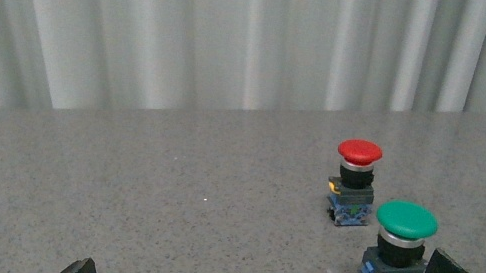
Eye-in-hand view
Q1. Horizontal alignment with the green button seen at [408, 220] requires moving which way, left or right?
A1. Right.

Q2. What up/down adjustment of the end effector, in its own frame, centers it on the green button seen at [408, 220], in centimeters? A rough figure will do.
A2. 8 cm down.

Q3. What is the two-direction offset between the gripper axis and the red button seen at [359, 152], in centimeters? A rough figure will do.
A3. 11 cm to the right, 8 cm down.

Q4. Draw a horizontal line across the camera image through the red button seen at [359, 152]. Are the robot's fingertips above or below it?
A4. Below.

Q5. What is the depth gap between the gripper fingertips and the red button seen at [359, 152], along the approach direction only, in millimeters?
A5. 235 mm.

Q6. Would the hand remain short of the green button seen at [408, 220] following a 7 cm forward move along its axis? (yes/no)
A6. Yes.

